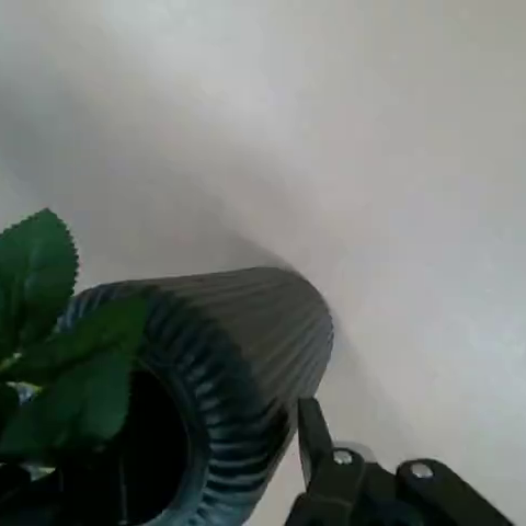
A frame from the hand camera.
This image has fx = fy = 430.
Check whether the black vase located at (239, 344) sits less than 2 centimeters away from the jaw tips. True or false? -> False.
